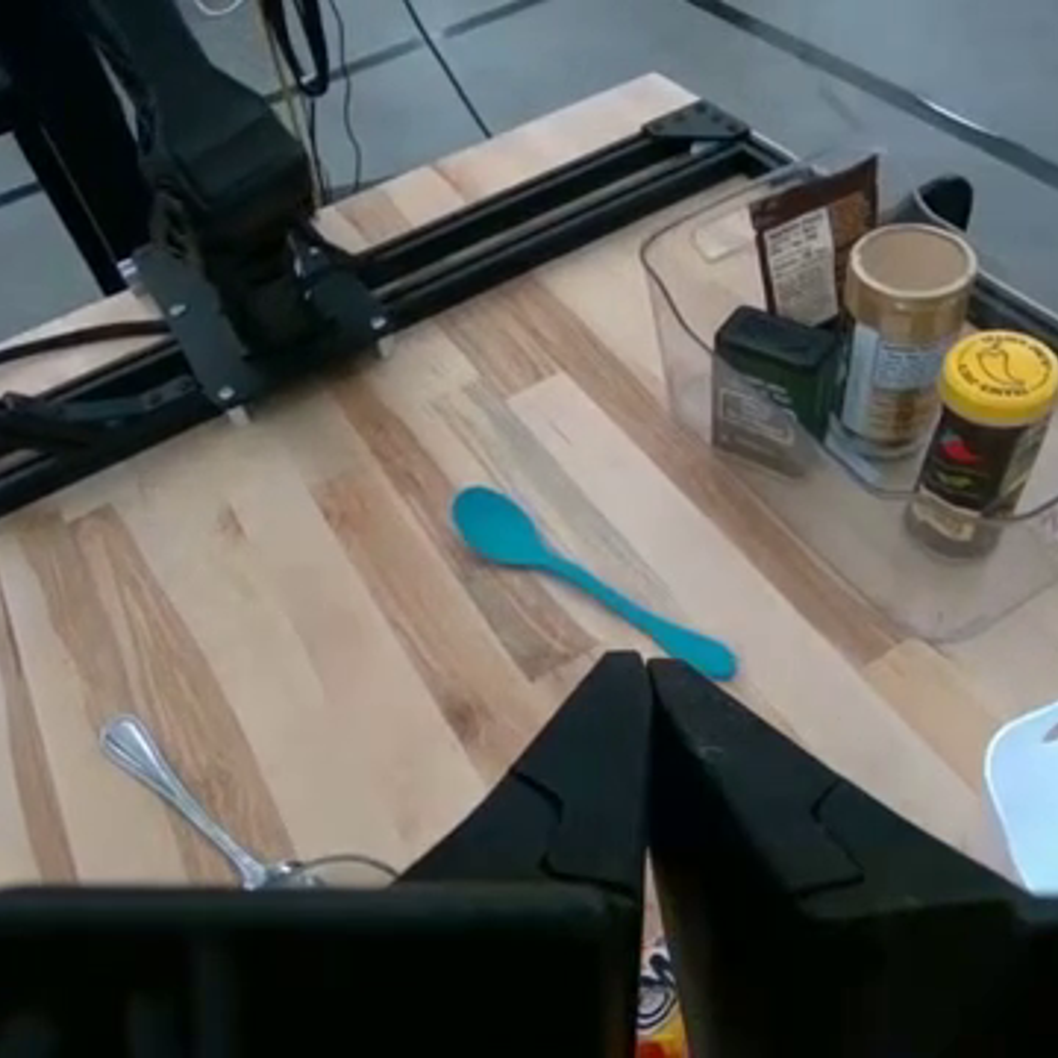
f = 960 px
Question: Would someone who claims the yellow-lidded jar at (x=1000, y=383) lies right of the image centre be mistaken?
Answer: no

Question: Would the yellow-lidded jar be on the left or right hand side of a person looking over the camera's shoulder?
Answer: right

